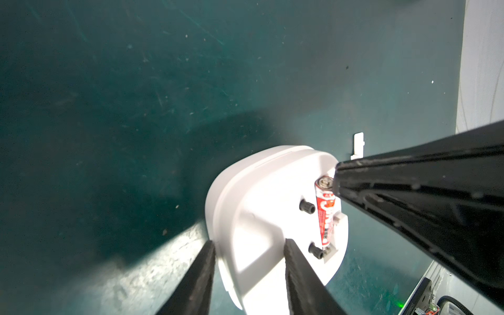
- the small white cover @ x=357, y=144 distance from fingertips (cm): 15.7
